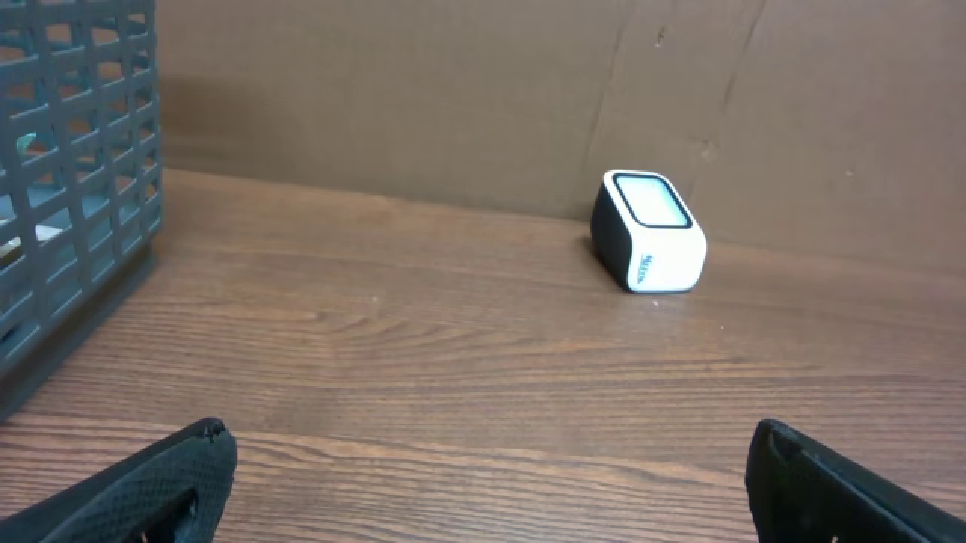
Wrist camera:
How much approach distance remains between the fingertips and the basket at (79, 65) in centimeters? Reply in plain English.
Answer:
About 21.5 centimeters along the axis.
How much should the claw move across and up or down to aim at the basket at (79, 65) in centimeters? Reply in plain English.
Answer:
Correction is 21.9 centimeters to the left and 5.8 centimeters up.
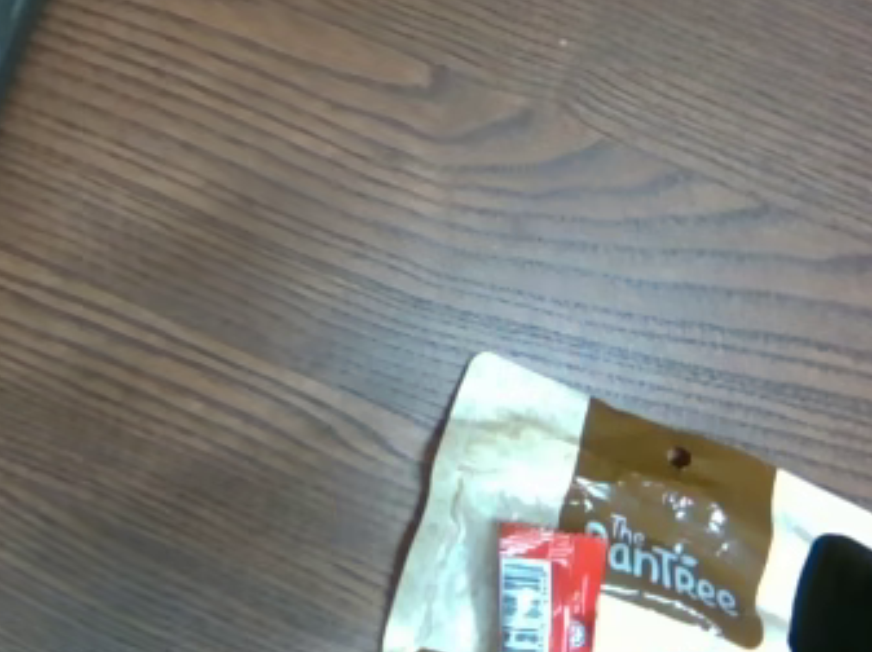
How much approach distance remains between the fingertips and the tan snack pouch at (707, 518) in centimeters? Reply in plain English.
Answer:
About 14.5 centimeters along the axis.
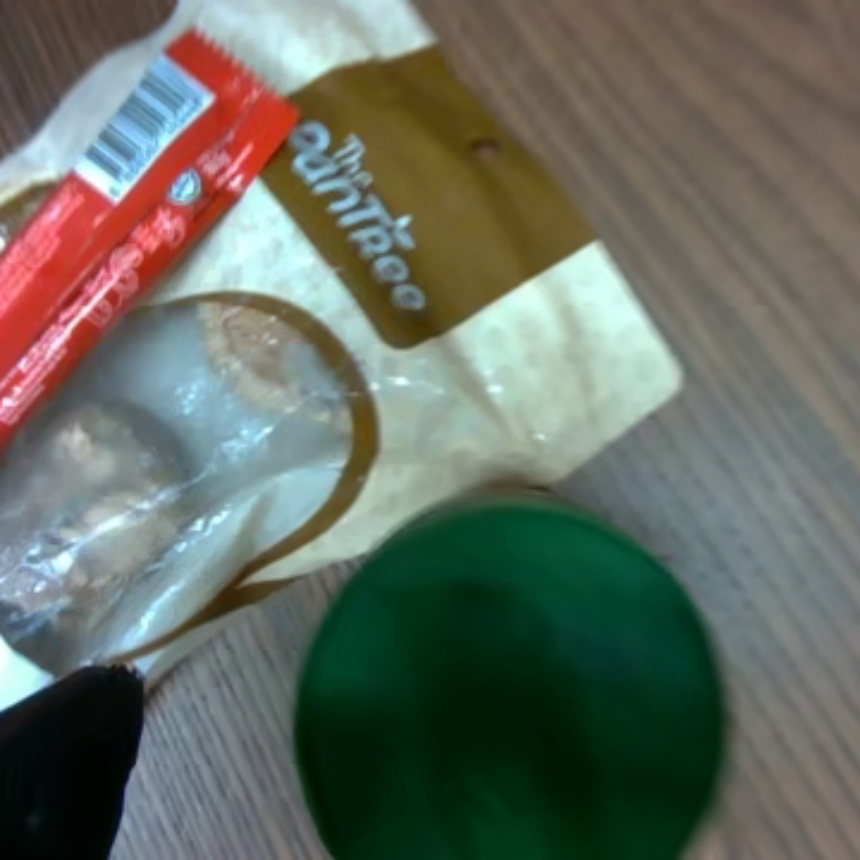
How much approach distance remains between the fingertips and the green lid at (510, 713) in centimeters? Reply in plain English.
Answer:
About 1.2 centimeters along the axis.
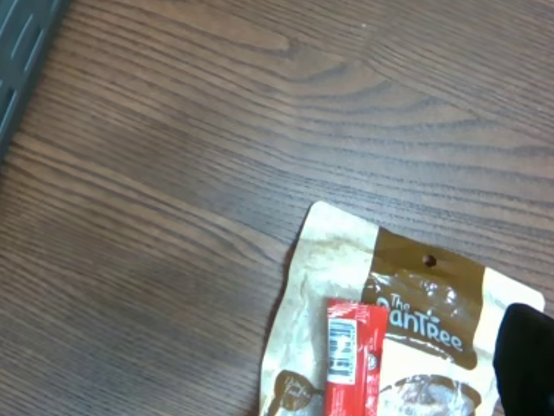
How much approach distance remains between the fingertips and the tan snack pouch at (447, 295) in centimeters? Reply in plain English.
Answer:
About 14.5 centimeters along the axis.
